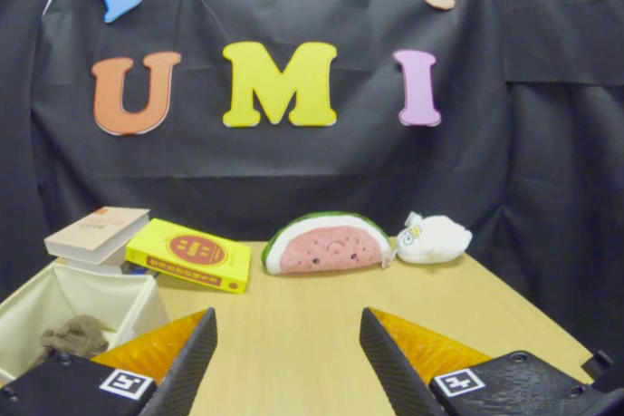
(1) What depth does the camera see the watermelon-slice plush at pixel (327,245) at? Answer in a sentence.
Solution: The estimated depth of the watermelon-slice plush at pixel (327,245) from the camera is 62.6 cm.
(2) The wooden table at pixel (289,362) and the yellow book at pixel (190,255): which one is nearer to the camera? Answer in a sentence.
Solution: The wooden table at pixel (289,362) and the yellow book at pixel (190,255) differ in depth, and the closer of them is the wooden table.
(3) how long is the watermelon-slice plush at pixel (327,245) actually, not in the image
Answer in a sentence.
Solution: A ruler laid along the watermelon-slice plush at pixel (327,245) would read about 27.1 cm.
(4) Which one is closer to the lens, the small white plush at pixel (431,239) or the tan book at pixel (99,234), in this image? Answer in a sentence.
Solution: Depth-wise, of the small white plush at pixel (431,239) and the tan book at pixel (99,234), the nearer is the tan book.
